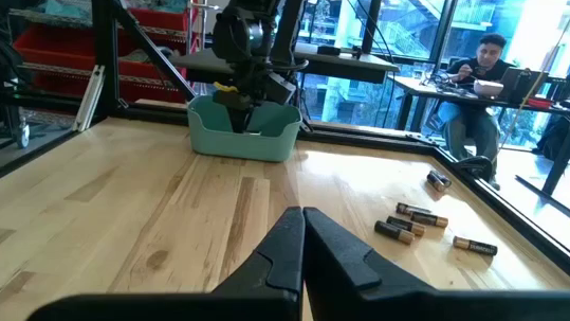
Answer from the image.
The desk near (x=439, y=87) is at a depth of 99in.
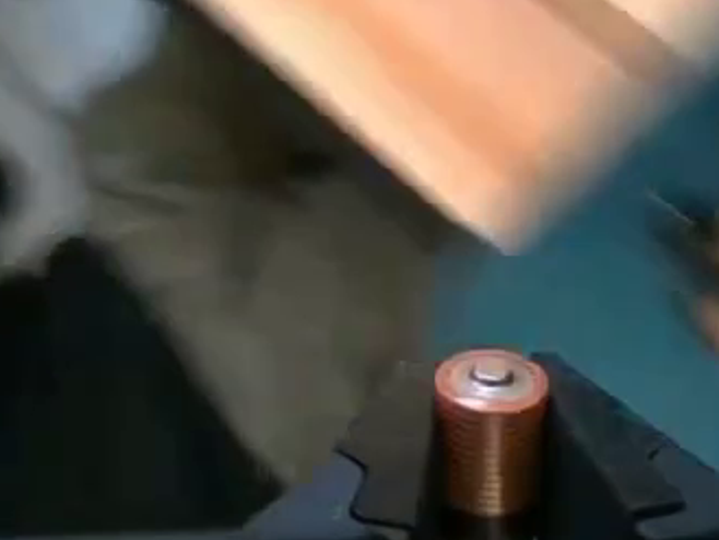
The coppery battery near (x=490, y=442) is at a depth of 3in.
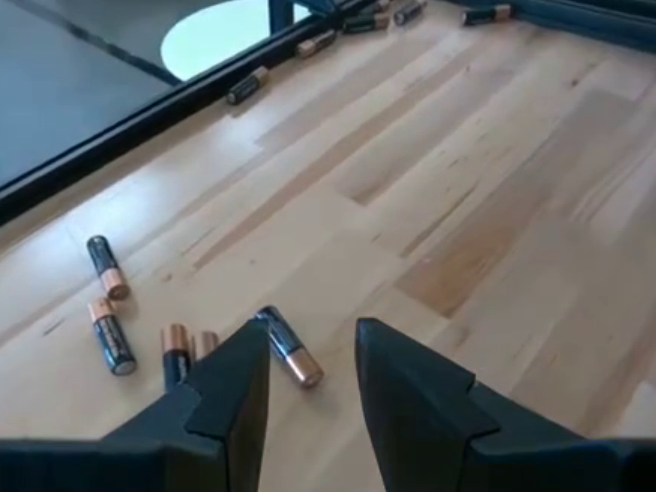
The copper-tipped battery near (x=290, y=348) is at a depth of 10in.
